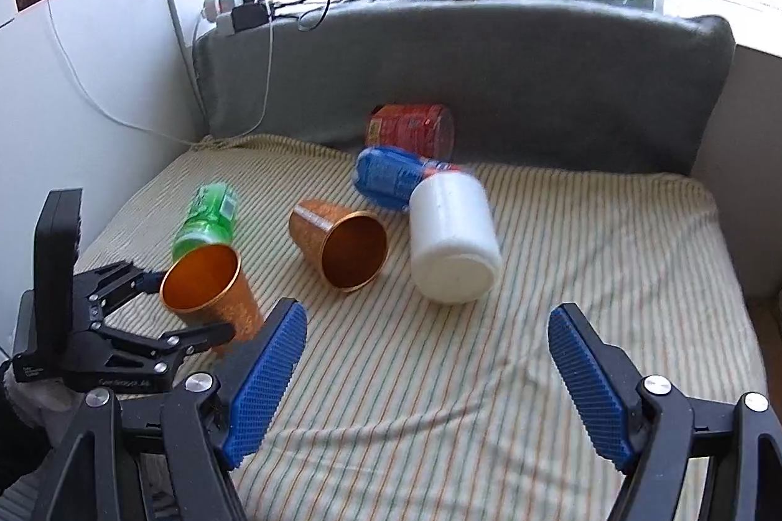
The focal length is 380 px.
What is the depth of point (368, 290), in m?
0.33
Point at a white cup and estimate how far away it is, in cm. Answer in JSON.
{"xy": [454, 243], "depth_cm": 27.2}
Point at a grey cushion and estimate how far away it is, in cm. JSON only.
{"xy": [540, 81], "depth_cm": 43.0}
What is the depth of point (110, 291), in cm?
21.0
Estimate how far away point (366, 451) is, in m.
0.21
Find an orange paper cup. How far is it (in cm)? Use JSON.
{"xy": [344, 243], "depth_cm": 35.2}
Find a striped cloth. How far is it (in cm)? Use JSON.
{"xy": [427, 465], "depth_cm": 20.1}
